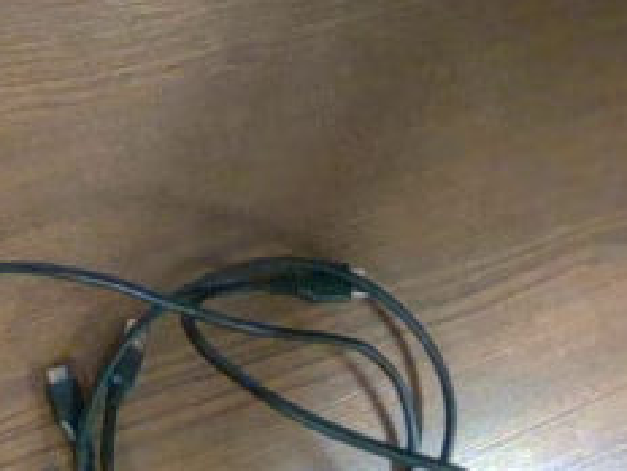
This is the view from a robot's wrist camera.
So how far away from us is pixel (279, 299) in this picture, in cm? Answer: That's 45.8 cm.
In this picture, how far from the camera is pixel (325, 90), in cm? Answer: Somewhere near 50.1 cm.
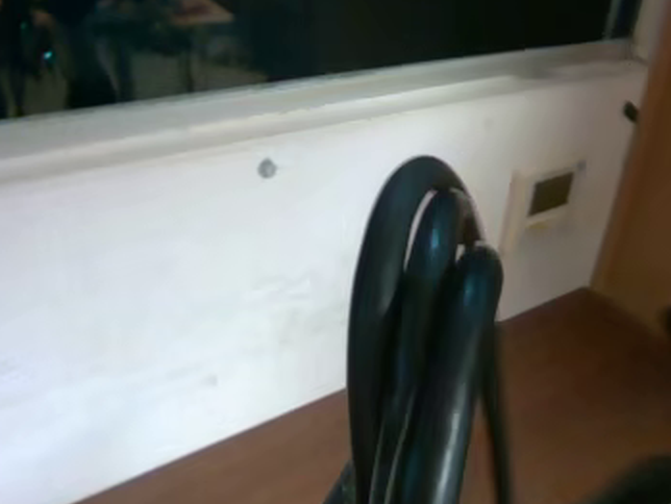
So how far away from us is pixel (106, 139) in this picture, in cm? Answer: That's 53.3 cm.
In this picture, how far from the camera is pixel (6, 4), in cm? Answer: Somewhere near 48.9 cm.
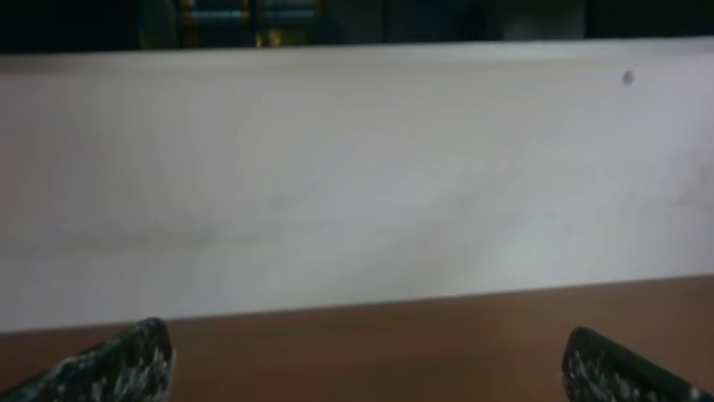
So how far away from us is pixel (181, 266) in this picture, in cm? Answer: That's 62.0 cm.
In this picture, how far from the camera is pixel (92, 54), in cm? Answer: Somewhere near 55.6 cm.
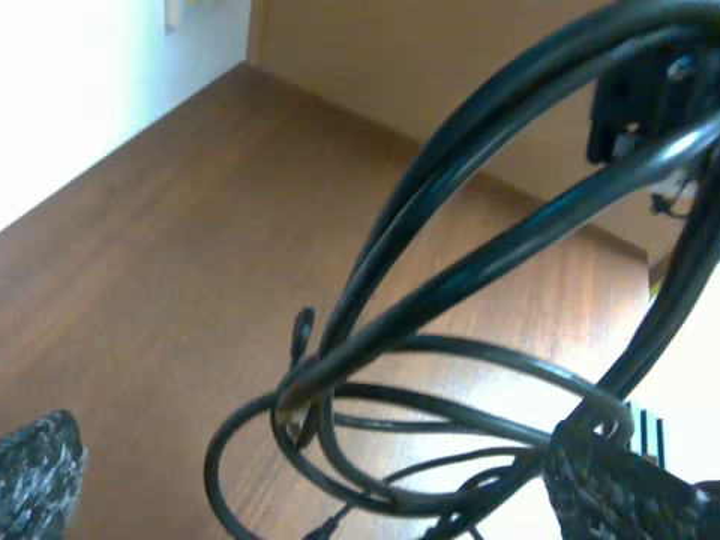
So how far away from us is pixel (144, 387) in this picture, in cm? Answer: That's 47.3 cm.
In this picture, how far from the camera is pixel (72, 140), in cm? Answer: Somewhere near 58.1 cm.
